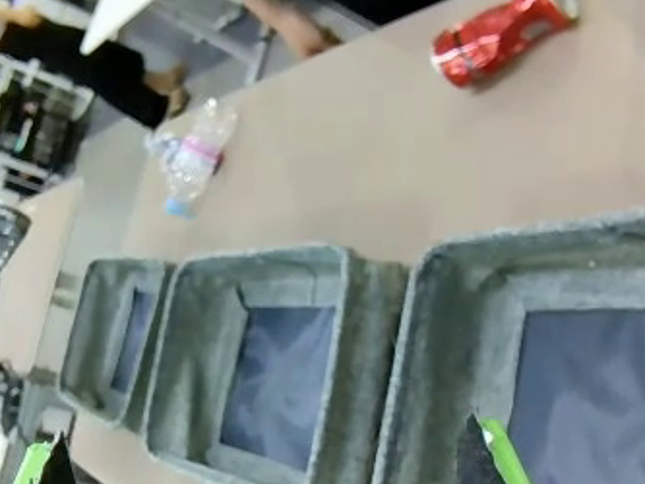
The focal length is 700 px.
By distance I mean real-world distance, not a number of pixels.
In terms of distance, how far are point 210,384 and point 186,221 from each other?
12.29 inches

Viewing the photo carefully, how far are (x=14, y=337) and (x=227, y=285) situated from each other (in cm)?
150.8

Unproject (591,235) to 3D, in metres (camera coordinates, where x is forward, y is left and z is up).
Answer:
(0.390, -0.156, 0.004)

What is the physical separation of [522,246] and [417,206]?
19.7 centimetres

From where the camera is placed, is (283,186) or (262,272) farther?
(283,186)

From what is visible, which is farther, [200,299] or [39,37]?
[39,37]

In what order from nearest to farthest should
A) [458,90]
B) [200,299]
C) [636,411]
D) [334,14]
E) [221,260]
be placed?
[636,411]
[458,90]
[221,260]
[200,299]
[334,14]

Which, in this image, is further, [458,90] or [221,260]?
[221,260]

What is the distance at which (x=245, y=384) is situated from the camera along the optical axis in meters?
0.738

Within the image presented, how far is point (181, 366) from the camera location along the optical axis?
75.3cm

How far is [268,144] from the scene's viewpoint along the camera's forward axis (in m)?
0.881

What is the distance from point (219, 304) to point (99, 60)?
2890 mm

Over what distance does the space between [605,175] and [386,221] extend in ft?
0.754

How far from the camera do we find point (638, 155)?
0.459 metres

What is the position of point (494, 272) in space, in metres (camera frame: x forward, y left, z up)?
(0.489, -0.121, -0.020)

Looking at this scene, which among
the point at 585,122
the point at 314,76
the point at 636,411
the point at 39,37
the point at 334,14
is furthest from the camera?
the point at 39,37

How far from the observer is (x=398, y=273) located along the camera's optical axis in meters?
0.588

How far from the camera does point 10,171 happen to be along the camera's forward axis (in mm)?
5772

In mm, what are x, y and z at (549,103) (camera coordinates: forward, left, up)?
(540, -182, 109)

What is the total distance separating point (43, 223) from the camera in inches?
83.14

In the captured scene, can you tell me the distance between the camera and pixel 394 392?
18.12 inches

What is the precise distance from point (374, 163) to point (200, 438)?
34.4 cm

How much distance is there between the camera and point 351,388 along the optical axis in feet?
1.757
